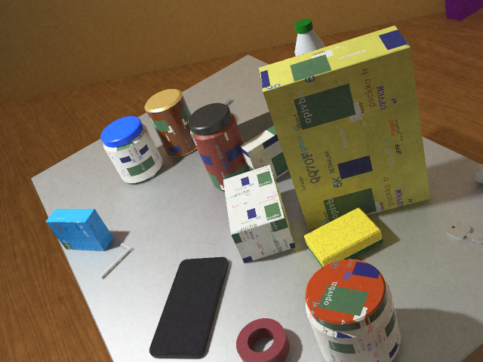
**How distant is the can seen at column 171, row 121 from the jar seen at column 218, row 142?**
~175 mm

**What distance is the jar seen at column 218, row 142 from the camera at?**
~820 mm

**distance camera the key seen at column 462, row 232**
~669 mm

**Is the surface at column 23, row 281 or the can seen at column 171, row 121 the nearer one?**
The can seen at column 171, row 121

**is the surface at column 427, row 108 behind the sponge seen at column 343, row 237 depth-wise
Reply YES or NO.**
YES

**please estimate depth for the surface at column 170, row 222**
~872 mm

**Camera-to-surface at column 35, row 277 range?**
~2189 mm

